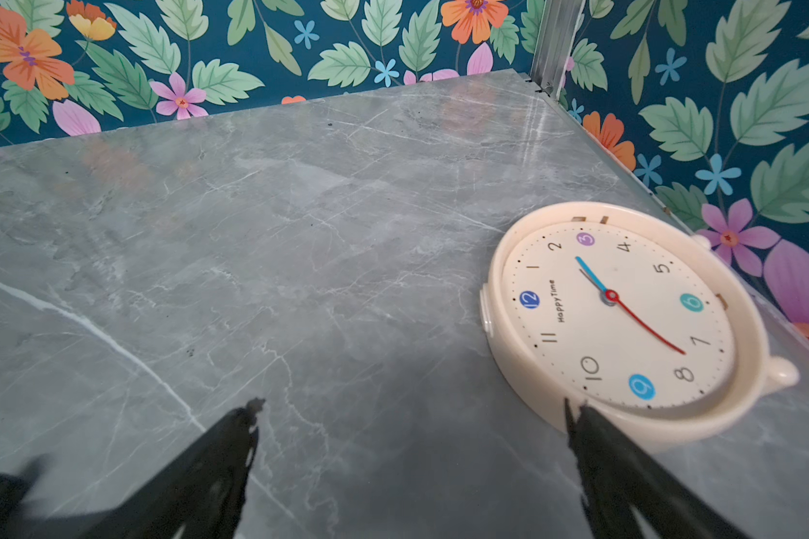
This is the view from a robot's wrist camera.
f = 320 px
**Question:** How far should I advance the hand so its fingertips are level with the clock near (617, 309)? Answer in a sentence.
**Answer:** The clock is 3 in ahead.

**Question:** How far sideways must you move the gripper to be aligned with the clock? Tell me briefly.
**Answer:** Close to 4 in right.

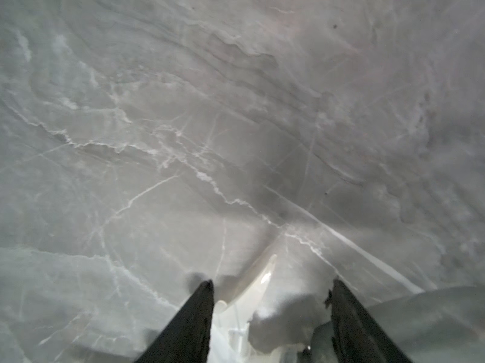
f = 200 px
**Question:** How far sideways must you move the gripper to be aligned with the bottle near (453, 314)? Tell me briefly.
**Answer:** Close to 5 in right.

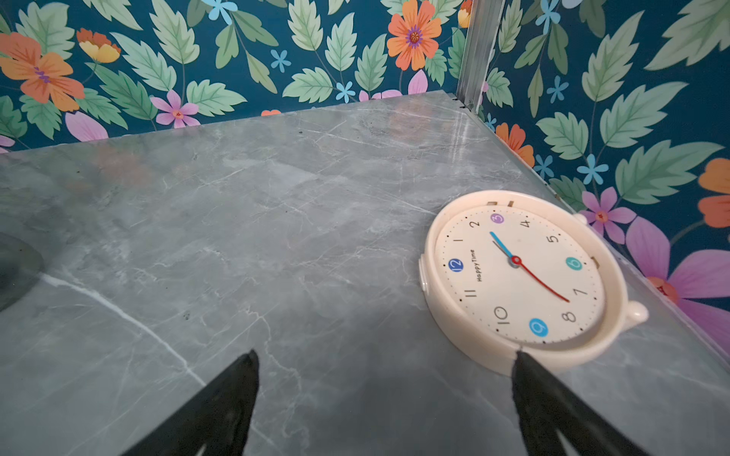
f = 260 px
**Question:** How far sideways must you move the gripper to be aligned with the cream clock near (517, 272)? Tell me briefly.
**Answer:** Close to 4 in right.

